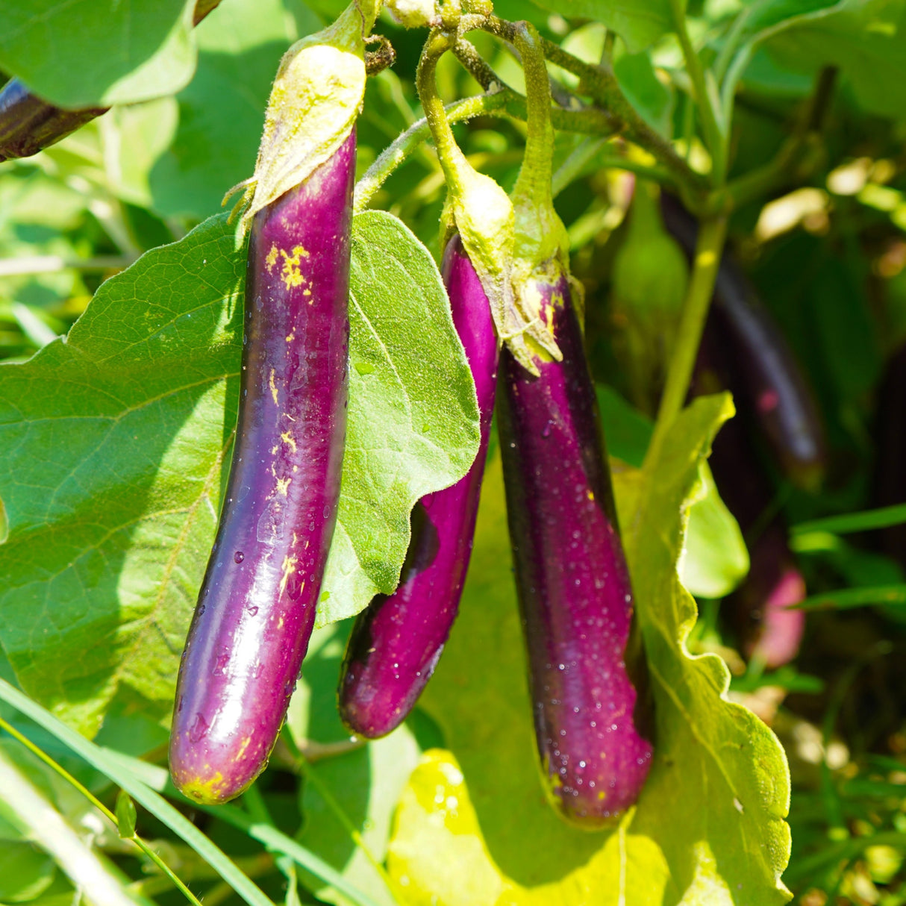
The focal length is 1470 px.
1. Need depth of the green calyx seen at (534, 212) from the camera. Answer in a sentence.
The depth at the green calyx seen at (534, 212) is 373 millimeters.
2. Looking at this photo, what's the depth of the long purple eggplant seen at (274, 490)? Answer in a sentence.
The estimated depth of the long purple eggplant seen at (274, 490) from the camera is 334 millimeters.
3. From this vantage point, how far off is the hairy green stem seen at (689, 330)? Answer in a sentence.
The hairy green stem seen at (689, 330) sits 501 millimeters from the camera.
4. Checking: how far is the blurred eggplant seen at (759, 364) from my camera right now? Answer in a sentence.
The blurred eggplant seen at (759, 364) is at a depth of 556 millimeters.
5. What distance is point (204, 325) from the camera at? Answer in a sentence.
The distance from the camera to point (204, 325) is 376 millimeters.
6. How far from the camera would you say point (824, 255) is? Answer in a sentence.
From where the picture was taken, point (824, 255) is about 642 millimeters away.
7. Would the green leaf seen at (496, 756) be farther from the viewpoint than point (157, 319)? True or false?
True.
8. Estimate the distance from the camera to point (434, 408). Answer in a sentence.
Looking through the camera, point (434, 408) is about 359 millimeters away.
